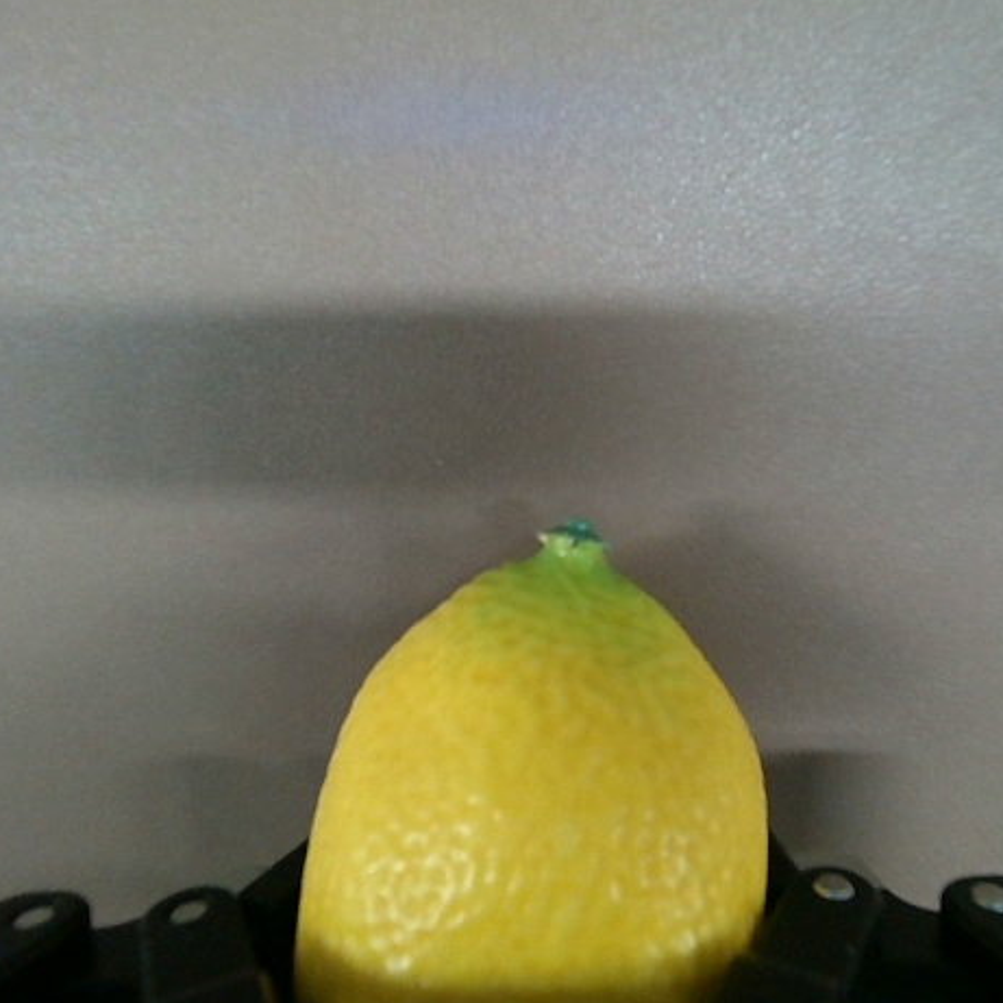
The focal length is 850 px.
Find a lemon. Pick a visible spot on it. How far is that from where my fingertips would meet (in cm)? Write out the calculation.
Where the fingertips would meet: at (552, 797), depth: about 16.4 cm
Lemon: at (538, 836), depth: about 9.4 cm
Ahead = object depth - fingertip depth = 9.4 - 16.4 = -7.0 cm
Right of the fingertips: about 0.3 cm
Down from the fingertips: about -2.1 cm
Total distance = sqrt(ahead^2 + right^2 + down^2) = sqrt((-7.0)^2 + 0.3^2 + (-2.1)^2) = 7.3 cm
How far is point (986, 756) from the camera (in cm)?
14.9
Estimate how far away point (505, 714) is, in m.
0.102
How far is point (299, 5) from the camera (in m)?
0.124
